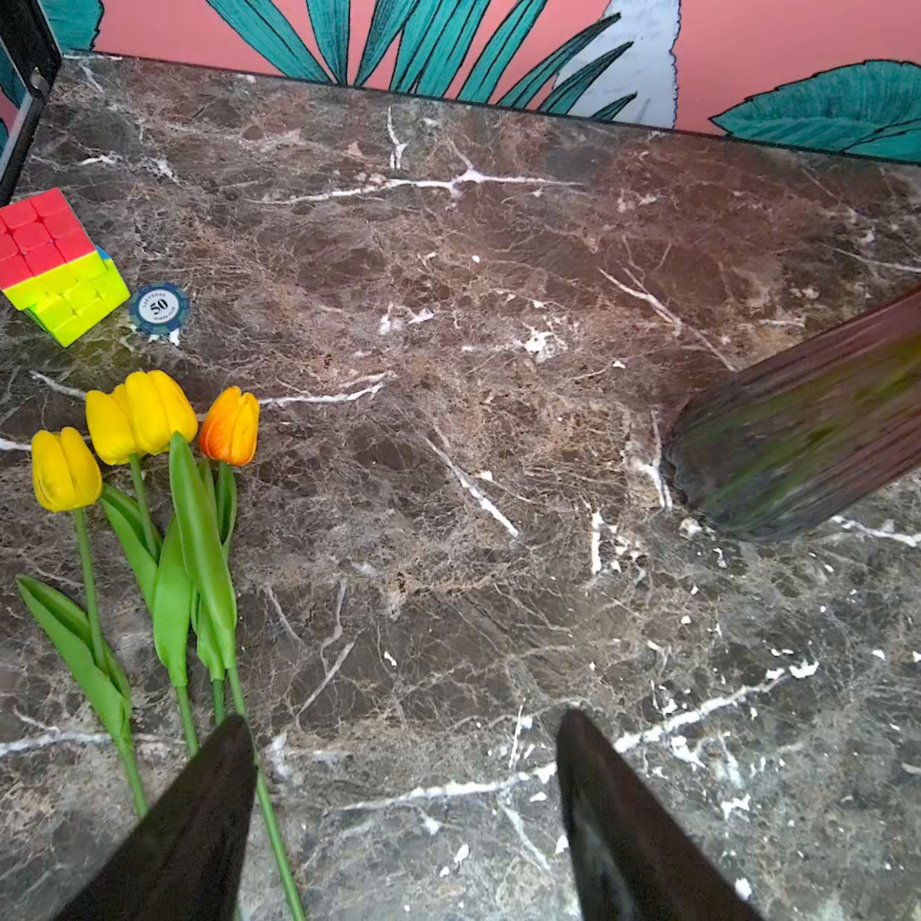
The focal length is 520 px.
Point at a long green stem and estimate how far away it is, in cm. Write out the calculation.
Position in the image: (79, 516)
Opposite edges: (79, 508), (101, 667)
Size in the image = sqrt((101 - 79)^2 + (667 - 508)^2) = 161 px
Real size ≈ 8.5 cm
Distance = focal length * real size / size in the image = 520 * 8.5 / 161 = 27.5 cm
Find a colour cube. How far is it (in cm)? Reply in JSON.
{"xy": [58, 276], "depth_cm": 30.7}
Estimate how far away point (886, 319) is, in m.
0.24
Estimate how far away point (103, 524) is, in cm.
30.6
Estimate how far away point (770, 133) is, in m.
0.55
